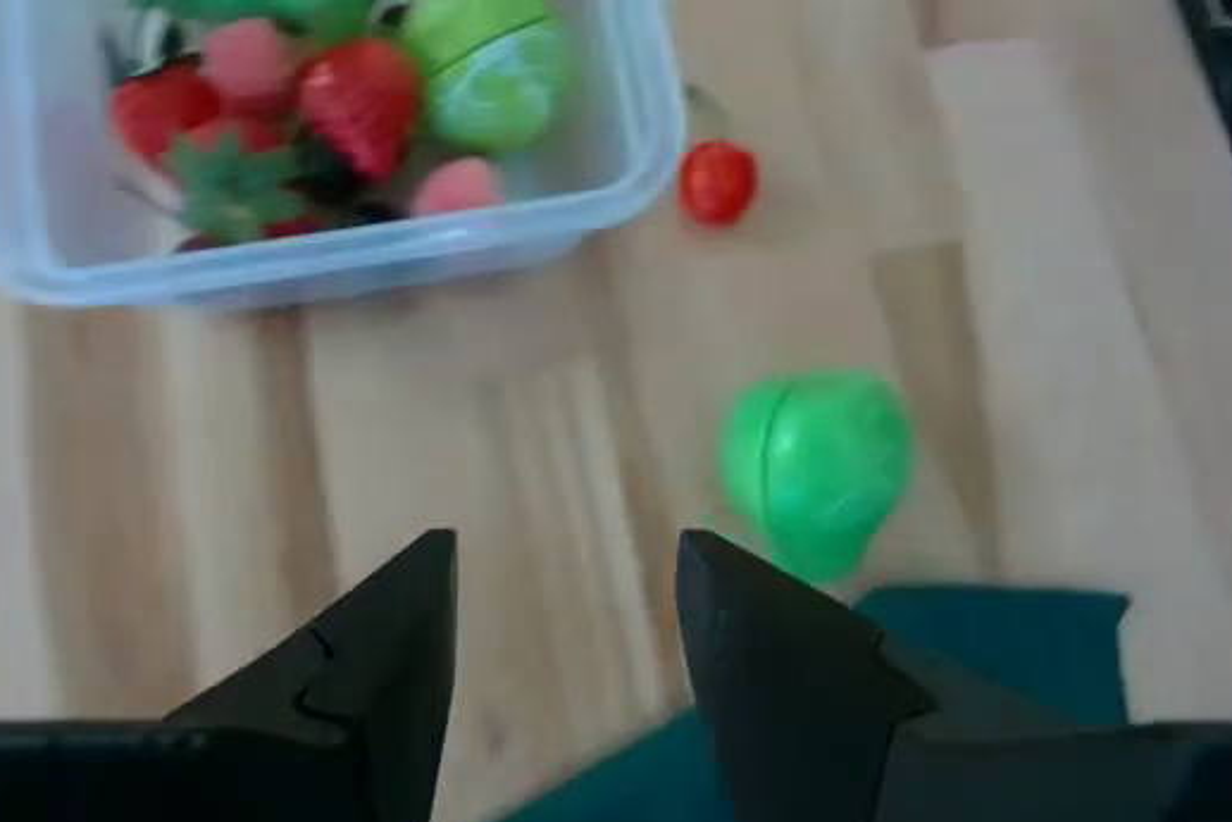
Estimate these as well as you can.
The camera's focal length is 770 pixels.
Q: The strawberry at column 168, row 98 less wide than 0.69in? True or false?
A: false
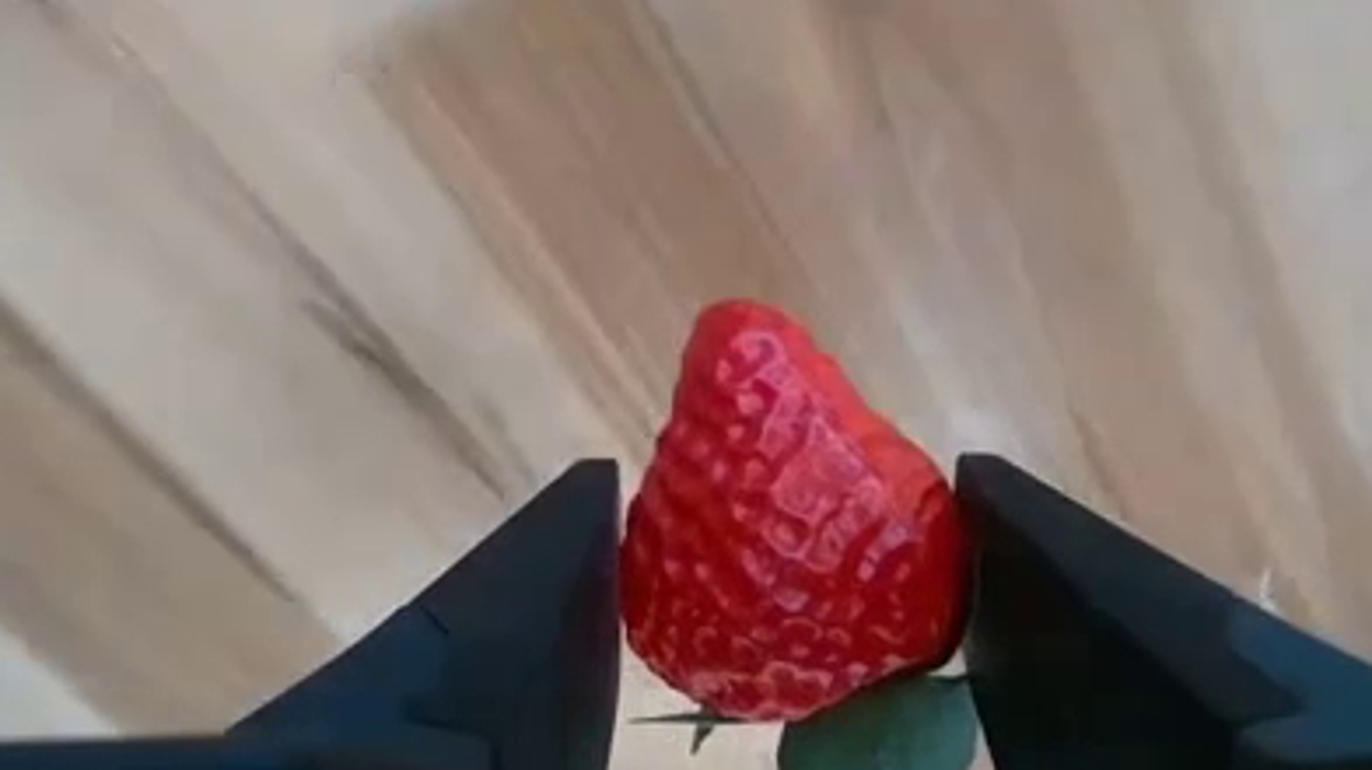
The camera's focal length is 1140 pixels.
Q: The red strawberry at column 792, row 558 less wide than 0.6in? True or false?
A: false
